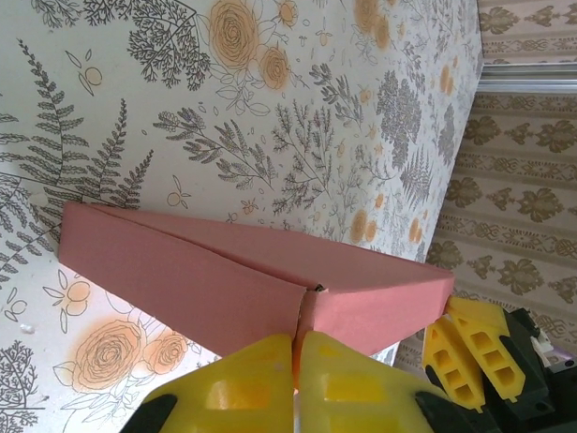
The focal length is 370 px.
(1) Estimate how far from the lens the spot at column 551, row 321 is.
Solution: That's 61.7 cm.
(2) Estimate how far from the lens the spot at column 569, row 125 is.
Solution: That's 69.1 cm.
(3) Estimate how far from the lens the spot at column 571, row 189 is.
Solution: That's 65.9 cm.
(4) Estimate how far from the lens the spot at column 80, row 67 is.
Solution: That's 15.4 cm.
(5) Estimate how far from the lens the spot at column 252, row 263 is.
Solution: That's 11.2 cm.
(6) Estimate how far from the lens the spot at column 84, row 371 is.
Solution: That's 18.6 cm.
